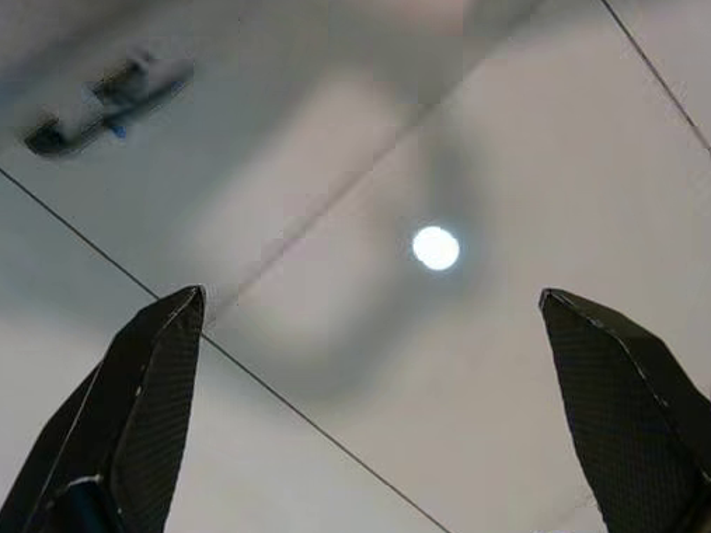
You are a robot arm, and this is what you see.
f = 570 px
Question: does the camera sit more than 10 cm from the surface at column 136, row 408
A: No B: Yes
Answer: A

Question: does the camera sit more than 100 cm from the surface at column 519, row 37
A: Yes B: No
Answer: B

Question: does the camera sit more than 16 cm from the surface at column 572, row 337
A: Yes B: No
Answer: B

